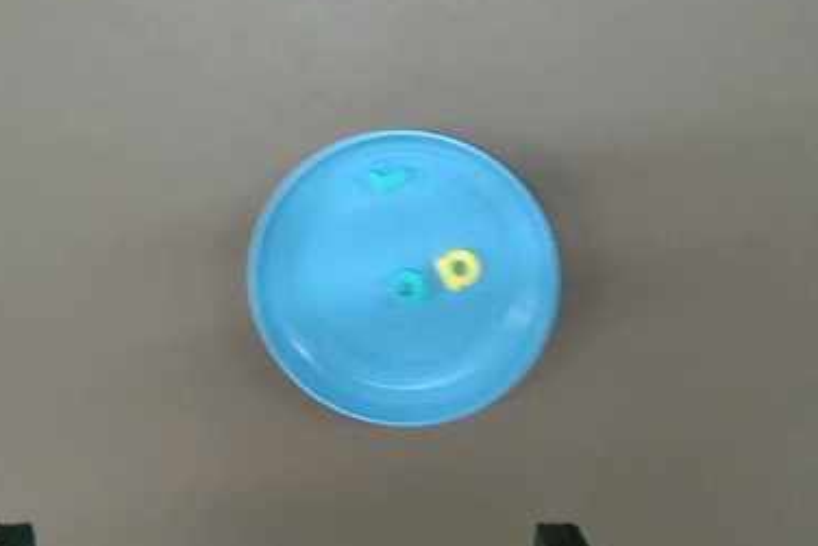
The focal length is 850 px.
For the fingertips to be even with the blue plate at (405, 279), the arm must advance thirty-nine centimetres.
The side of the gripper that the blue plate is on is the right.
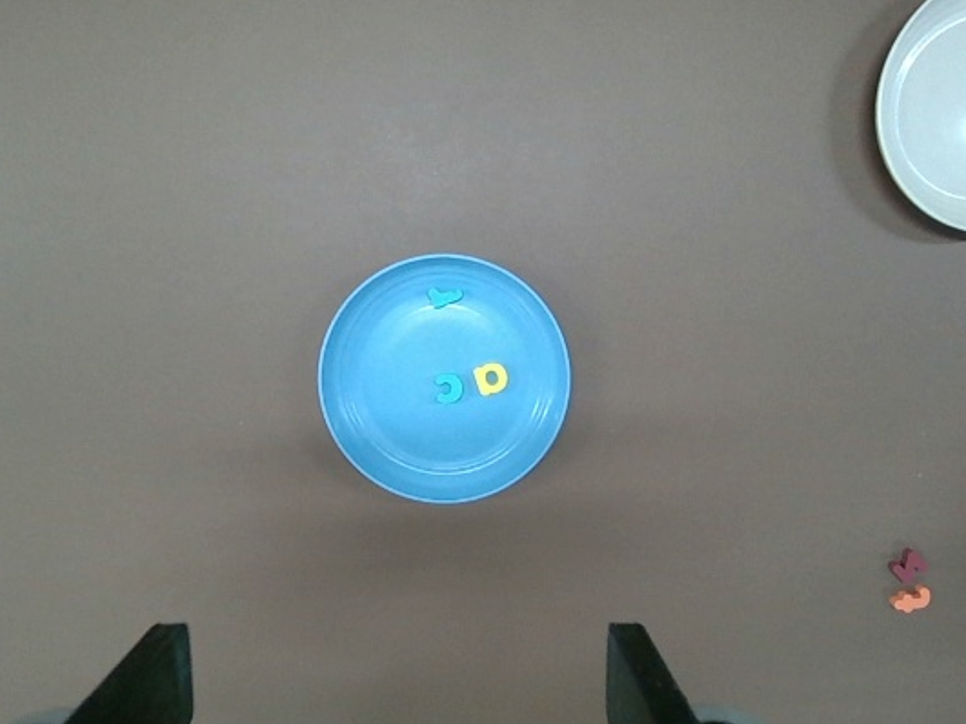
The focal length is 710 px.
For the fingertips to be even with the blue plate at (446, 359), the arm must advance forty-one centimetres.
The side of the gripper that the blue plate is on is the right.
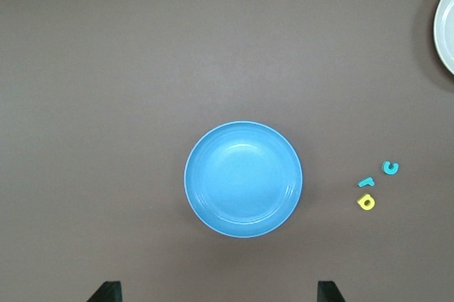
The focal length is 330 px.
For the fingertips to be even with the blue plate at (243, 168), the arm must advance forty-one centimetres.
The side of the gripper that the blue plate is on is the right.
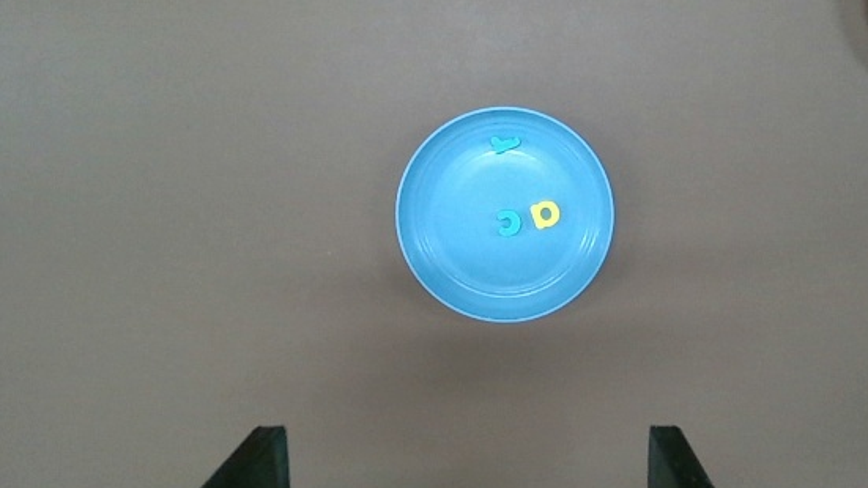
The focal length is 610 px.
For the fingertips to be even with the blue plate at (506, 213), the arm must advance forty-one centimetres.
